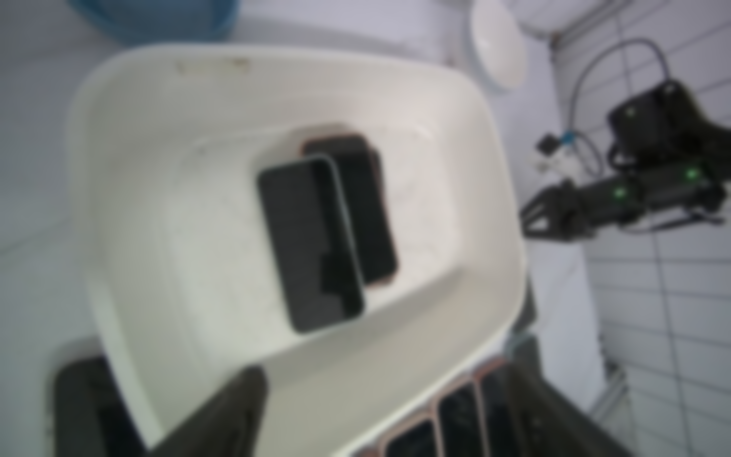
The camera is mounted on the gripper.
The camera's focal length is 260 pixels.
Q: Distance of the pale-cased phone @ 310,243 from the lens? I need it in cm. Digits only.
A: 24.1
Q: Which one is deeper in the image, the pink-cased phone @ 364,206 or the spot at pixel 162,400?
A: pink-cased phone @ 364,206
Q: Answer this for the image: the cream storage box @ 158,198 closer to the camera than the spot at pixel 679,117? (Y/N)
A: Y
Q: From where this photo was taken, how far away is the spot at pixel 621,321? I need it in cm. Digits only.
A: 58.1
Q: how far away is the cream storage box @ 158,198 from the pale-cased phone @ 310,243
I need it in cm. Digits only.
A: 12.3
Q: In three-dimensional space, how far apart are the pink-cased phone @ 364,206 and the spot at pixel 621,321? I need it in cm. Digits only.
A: 68.5
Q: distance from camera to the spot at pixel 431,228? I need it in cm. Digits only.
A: 34.2
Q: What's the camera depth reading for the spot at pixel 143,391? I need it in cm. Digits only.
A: 13.6
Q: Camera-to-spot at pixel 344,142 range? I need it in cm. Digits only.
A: 26.2
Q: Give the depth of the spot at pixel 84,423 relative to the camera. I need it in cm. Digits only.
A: 17.2
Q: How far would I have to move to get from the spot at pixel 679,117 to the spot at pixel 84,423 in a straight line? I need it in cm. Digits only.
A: 53.7
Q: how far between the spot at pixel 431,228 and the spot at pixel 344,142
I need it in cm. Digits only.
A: 15.6
